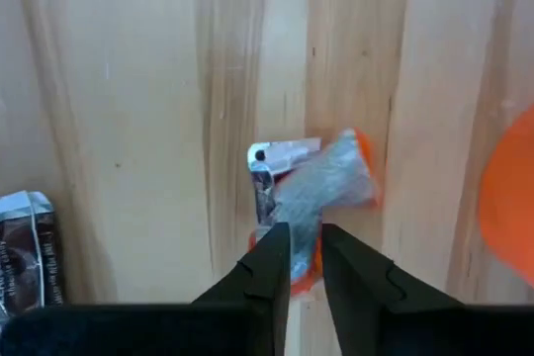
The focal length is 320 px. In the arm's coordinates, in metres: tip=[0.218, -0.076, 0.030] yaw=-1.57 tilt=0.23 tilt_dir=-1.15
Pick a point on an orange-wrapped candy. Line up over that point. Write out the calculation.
Orange-wrapped candy: at (319, 188)
Spot straight below the gripper: (301, 228)
Offset right in the image ≈ 0.008 m
Offset up in the image ≈ 0.014 m
Image right, in the arm's axes = (cos(yaw), sin(yaw)) = (cos(-1.57), sin(-1.57)) = (0.001, -1.000)
Image up, in the arm's axes = (-sin(yaw), cos(yaw)) = (1.000, 0.001)
Move = offset right × image right + offset up × image up = 0.008 × (0.001, -1.000) + 0.014 × (1.000, 0.001) = (0.014, -0.008) m
Goal = tip + move = (0.218, -0.076) + (0.014, -0.008) = (0.232, -0.084) m
Distance to move = √(0.014² + (-0.008)²) = 0.016 m
Already lined up (within 0.02 m)? 0.016 < 0.02, so yes
